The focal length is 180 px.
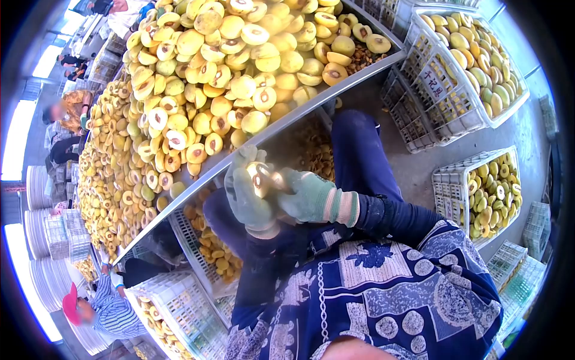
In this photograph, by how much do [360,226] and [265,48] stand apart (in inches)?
15.71

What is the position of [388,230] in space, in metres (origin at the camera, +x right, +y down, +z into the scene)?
(0.170, 0.082, 0.248)

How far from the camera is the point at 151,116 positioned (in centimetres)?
39.0

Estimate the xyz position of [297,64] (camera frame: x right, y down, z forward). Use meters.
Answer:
(0.037, -0.269, 0.374)

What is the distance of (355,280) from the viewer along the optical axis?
211 mm

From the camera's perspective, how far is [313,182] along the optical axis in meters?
0.270

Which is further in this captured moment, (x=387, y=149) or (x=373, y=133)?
(x=387, y=149)

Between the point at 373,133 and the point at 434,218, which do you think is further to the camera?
the point at 373,133

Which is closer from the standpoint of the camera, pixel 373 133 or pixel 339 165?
pixel 373 133

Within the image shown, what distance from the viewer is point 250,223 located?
0.290 m

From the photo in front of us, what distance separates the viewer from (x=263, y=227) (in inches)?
11.83

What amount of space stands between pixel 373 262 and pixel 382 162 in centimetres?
22.4

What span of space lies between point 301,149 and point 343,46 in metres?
0.391

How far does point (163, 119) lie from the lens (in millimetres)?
413

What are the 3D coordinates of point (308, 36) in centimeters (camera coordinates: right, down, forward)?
(6.3, -34.0, 34.1)

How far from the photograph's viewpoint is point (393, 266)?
0.650 ft

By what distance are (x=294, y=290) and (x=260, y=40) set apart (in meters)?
0.479

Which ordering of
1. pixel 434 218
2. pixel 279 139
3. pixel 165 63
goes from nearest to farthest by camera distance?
pixel 434 218
pixel 165 63
pixel 279 139

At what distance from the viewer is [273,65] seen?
36.8 centimetres

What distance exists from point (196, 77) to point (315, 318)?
0.534 m

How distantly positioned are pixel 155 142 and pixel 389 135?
95.1cm

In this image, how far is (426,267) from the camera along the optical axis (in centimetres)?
16.4

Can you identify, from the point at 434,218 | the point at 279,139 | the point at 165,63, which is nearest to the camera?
the point at 434,218
